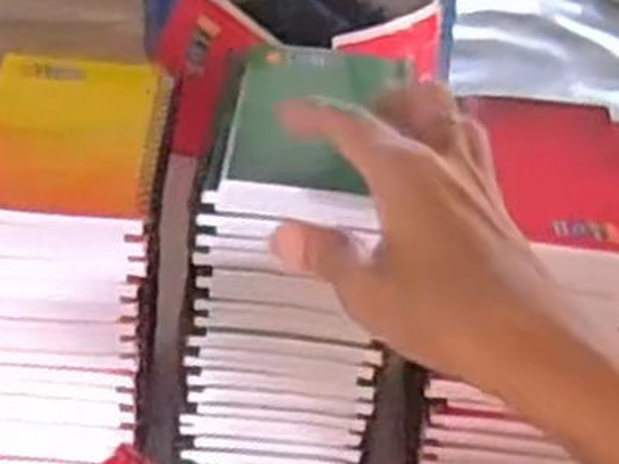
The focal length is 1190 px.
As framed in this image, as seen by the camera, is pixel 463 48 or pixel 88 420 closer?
pixel 88 420

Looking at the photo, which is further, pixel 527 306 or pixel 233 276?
pixel 233 276

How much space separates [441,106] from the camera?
17.42 inches

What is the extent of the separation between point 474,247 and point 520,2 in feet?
2.408

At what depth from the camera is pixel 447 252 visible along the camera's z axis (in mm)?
381

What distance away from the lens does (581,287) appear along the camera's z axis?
20.77 inches

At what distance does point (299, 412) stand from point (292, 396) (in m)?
0.010

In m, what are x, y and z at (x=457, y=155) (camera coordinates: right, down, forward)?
(0.053, -0.028, 0.429)

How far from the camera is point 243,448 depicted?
579 millimetres

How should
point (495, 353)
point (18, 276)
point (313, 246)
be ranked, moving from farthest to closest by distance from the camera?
point (18, 276), point (313, 246), point (495, 353)

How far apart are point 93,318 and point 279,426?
0.378ft

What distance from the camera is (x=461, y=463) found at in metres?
0.584

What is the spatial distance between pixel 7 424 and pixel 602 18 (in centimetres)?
70.8

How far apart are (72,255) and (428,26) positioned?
0.359 m

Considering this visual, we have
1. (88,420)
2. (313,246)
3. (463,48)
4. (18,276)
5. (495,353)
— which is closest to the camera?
(495,353)

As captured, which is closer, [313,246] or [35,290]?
[313,246]

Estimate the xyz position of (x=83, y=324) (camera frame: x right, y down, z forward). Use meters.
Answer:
(-0.098, 0.040, 0.512)

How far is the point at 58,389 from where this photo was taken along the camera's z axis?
53.7cm

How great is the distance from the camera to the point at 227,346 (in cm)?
54.7

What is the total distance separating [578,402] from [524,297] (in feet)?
0.118

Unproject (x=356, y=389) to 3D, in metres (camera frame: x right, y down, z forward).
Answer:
(0.022, 0.073, 0.559)

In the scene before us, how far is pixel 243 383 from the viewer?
0.558 meters

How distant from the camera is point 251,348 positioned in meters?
0.548
